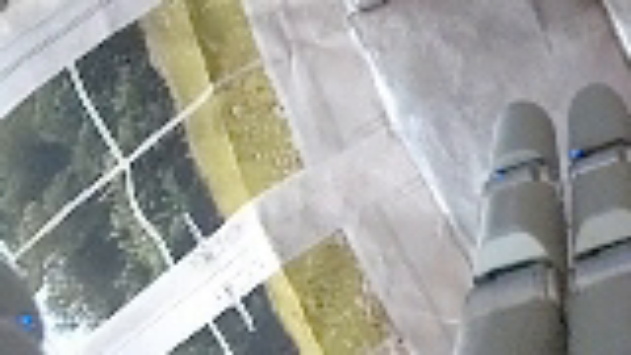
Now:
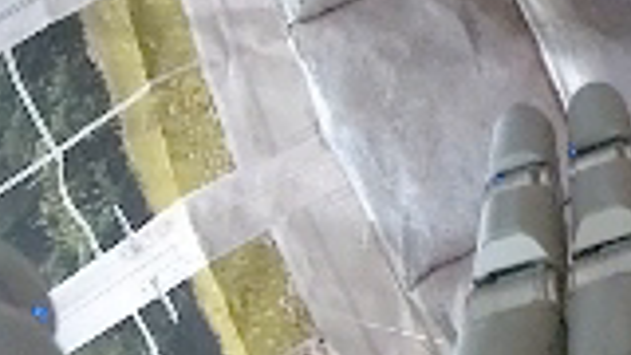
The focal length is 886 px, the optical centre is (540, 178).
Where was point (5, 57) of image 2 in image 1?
[69, 71]
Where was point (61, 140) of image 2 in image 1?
[128, 150]
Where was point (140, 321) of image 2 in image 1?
[215, 330]
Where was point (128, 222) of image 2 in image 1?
[198, 230]
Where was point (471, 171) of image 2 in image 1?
hidden
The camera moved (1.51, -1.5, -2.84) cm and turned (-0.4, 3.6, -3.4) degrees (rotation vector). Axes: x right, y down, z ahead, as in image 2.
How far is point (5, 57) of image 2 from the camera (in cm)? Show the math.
Same point in image 1: (69, 71)
Lens distortion: small, but non-square pixels can throw off triangulation
Depth by eye ≈ 62.0 cm
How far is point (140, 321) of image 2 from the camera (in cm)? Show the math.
Same point in image 1: (215, 330)
Lens distortion: small, but non-square pixels can throw off triangulation
Depth by eye ≈ 61.8 cm
